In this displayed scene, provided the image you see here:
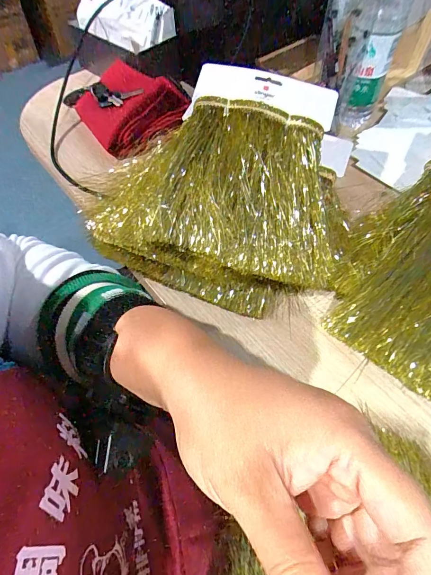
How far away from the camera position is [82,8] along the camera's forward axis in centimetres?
55.4

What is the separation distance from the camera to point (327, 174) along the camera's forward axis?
17.25 inches

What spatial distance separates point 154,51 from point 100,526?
2.139ft

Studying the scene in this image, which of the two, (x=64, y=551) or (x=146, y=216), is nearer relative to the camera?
(x=64, y=551)

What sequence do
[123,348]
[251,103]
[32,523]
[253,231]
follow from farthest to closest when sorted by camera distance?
1. [251,103]
2. [253,231]
3. [123,348]
4. [32,523]

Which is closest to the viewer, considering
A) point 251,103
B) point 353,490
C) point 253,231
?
point 353,490

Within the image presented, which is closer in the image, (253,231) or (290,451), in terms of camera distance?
(290,451)

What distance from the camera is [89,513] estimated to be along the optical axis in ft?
0.64

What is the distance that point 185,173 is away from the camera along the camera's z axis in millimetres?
366

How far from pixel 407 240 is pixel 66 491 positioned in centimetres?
34.8

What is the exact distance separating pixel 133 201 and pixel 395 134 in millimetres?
372

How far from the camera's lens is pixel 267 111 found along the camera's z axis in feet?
1.26

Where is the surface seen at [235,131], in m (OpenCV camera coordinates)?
(0.021, -0.167, 0.378)

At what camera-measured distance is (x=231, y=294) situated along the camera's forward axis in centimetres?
36.4

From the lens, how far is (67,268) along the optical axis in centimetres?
27.1

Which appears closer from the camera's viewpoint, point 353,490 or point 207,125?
point 353,490

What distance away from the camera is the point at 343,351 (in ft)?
1.09

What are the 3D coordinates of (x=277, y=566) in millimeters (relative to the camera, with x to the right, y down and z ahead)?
(22, 101, 128)

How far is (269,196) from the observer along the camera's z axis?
14.18 inches

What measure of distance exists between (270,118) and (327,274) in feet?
0.59

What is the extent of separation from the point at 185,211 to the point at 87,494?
25.1 cm

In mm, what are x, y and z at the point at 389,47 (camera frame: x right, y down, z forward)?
(222, -306, 452)

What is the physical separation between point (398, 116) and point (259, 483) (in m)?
0.57
